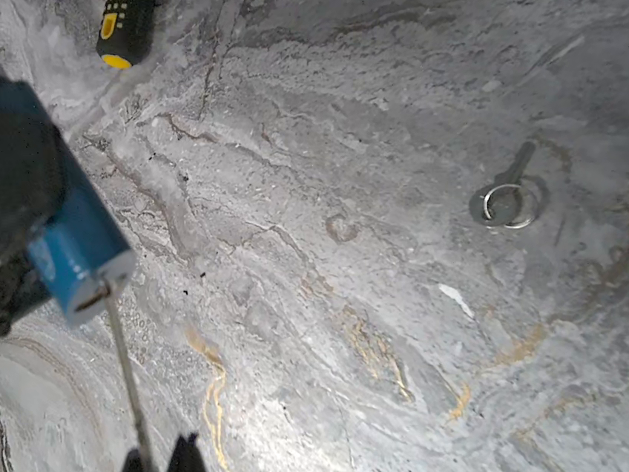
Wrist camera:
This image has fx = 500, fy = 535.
1. Need depth of the point at 239,206 from the camera. Measure in mm.
254
2. How far is the point at 579,270 from where the picture was taken (mm)?
208
3. Kindly provide the distance between the point at 449,85 and the point at 474,73. Measure in mm.
9
4. please estimate depth for the point at 78,452
Measure in mm.
283
5. Work out how far the point at 348,159 is from the point at 579,270. Measure in mm.
89
6. 100 mm: is the point at 449,85 farther than that from the camera?
yes
